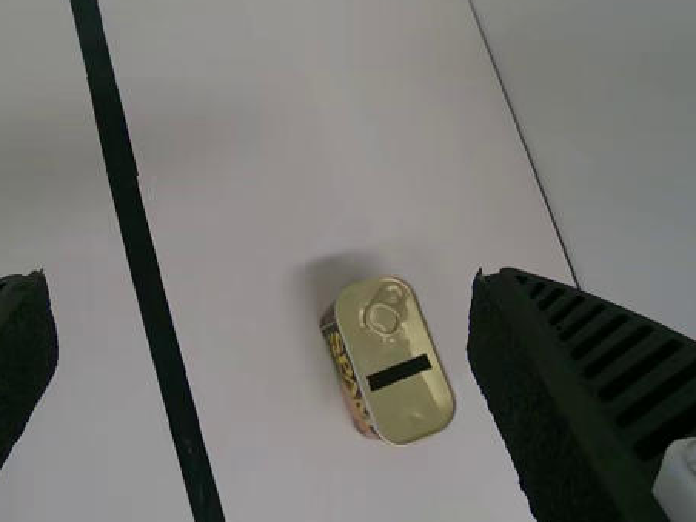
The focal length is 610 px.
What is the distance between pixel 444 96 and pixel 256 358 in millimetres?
256

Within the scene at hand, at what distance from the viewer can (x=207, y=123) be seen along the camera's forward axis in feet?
1.401

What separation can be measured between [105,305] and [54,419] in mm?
75

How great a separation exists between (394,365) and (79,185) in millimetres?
238

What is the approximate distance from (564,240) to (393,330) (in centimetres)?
18.6

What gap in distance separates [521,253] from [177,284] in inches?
10.13

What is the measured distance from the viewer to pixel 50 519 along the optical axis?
341mm

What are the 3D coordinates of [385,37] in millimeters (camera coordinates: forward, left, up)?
(486, -30, 180)

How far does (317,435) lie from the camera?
39.6 cm

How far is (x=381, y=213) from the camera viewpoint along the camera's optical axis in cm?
44.7

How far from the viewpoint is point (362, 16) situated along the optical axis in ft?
1.592

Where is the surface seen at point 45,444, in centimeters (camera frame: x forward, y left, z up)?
(35.0, 18.1, -11.0)

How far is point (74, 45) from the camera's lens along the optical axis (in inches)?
16.27

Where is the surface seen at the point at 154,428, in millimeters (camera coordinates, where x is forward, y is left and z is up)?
(369, 120, -104)

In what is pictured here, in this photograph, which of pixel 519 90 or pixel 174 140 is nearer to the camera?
pixel 174 140

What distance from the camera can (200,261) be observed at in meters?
0.402

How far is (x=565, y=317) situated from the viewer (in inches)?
3.87

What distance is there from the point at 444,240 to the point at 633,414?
38.1 cm

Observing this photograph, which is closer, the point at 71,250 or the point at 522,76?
the point at 71,250

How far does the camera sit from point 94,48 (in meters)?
0.417
